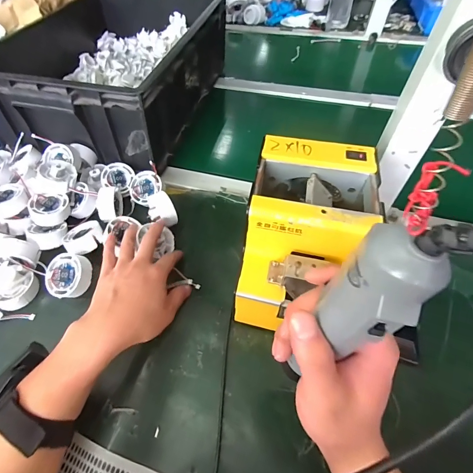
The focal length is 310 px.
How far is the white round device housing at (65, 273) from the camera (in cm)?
40.9
